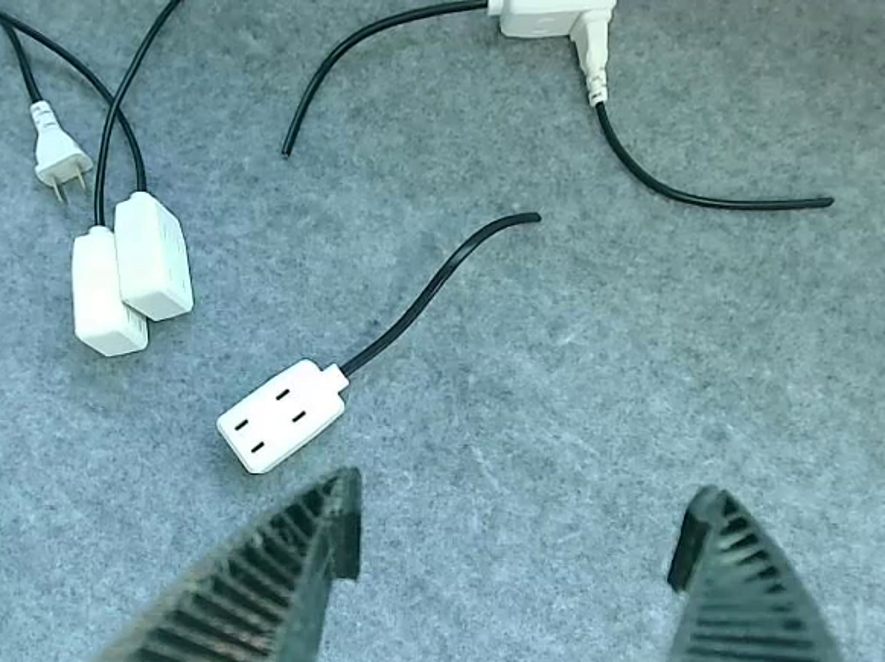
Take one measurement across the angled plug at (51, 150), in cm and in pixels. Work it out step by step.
True span ≈ 1.9 cm
Opposite edges: (37, 162), (70, 137)
Apparent span = sqrt((70 - 37)^2 + (162 - 137)^2) = 41 px
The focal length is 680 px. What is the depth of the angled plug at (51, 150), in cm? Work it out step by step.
Distance = focal length * true span / apparent span = 680 * 1.9 / 41 = 31.5 cm
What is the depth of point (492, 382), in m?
0.305
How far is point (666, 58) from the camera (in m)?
0.327
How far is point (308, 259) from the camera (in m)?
0.317
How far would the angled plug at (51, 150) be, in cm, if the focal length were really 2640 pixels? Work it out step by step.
Distance = focal length * true span / apparent span = 2640 * 1.9 / 41 = 122.3 cm
